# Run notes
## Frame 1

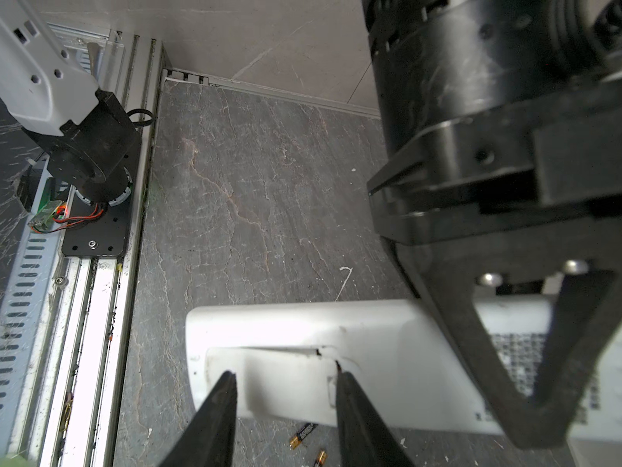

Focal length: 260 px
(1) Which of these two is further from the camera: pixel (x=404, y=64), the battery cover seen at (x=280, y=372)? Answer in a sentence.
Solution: The battery cover seen at (x=280, y=372) is further away.
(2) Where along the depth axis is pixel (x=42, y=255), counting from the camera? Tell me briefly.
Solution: 299 mm, roughly.
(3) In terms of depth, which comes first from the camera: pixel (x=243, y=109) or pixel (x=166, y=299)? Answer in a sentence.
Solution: Pretty sure it's pixel (x=166, y=299).
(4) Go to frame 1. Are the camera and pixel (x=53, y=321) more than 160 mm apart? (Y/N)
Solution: Y
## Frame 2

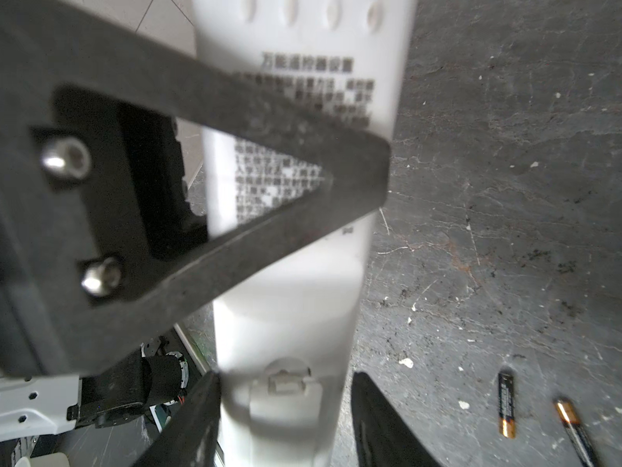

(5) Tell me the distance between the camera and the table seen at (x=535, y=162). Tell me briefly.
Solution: 272 mm.
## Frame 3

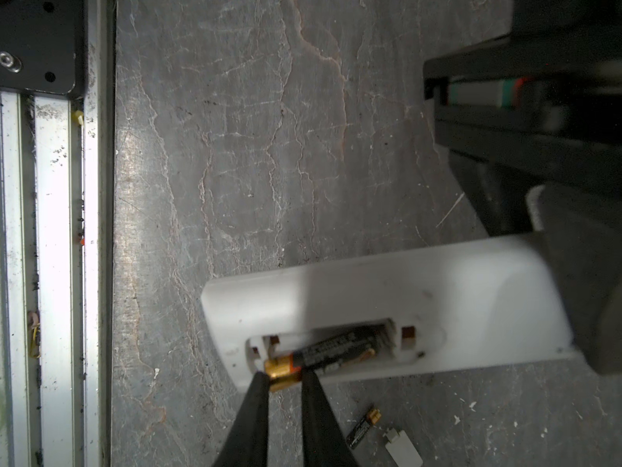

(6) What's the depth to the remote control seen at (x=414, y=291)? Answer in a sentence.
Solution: It's roughly 87 mm from the lens.
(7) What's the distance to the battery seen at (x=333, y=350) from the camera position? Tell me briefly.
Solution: Around 98 mm.
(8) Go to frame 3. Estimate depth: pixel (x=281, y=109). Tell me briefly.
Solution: Roughly 216 mm from the viewpoint.
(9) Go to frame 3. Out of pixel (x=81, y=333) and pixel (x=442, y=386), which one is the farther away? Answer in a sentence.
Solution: The farther one is pixel (x=442, y=386).
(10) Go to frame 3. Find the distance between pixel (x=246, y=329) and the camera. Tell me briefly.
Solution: Roughly 88 mm.
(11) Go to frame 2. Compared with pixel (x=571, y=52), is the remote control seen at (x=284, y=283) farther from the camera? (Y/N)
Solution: N
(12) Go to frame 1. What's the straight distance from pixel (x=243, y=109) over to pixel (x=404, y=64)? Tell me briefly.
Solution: 486 mm or so.
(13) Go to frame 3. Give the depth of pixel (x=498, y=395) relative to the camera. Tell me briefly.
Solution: About 329 mm from the camera.
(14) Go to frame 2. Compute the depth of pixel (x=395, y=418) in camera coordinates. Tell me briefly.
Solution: Approximately 70 mm.
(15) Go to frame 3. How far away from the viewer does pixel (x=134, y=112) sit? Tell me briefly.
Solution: Approximately 183 mm.
